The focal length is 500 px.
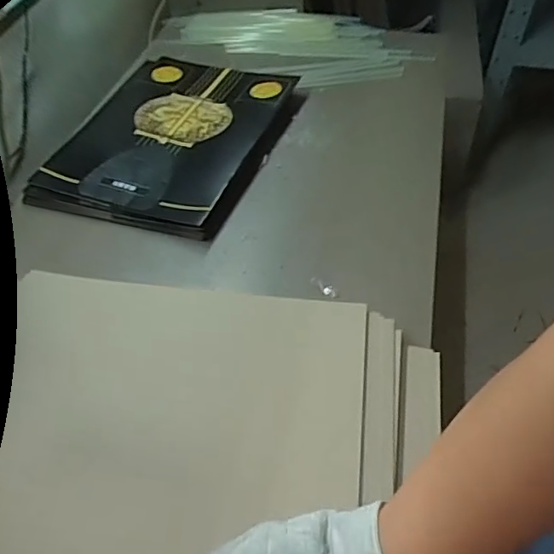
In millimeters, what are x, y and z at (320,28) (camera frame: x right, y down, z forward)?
(91, -518, 1051)

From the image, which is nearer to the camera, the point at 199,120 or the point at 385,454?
the point at 385,454

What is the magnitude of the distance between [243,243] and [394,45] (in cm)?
62.6

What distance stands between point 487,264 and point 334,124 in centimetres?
131.0

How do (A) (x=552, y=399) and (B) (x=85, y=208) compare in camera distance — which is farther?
(B) (x=85, y=208)

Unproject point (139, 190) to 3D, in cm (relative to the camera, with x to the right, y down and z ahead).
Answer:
(-19.5, -12.3, 71.5)

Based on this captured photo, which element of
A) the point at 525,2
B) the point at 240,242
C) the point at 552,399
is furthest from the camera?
the point at 525,2

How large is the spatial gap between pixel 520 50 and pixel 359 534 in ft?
5.831

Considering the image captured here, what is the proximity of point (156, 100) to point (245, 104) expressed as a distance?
0.513 ft

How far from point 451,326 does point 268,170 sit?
112.2 cm

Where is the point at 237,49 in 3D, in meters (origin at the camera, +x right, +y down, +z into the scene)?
(-0.082, -0.470, 1.043)

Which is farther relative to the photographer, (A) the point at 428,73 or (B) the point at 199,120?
(A) the point at 428,73

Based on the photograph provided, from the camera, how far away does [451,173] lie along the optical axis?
1656mm

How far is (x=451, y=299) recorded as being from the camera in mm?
1724

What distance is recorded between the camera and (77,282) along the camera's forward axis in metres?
0.579

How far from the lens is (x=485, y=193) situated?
6.209 ft

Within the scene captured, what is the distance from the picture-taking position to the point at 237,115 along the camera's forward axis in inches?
32.85

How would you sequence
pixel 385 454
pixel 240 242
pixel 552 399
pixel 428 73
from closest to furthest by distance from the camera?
pixel 552 399, pixel 385 454, pixel 240 242, pixel 428 73

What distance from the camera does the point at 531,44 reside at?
166.8 cm

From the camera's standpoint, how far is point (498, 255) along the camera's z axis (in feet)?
6.352

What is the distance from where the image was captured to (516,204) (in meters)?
1.919

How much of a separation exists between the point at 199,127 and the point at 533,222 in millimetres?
1576

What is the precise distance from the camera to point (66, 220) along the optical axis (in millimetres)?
694
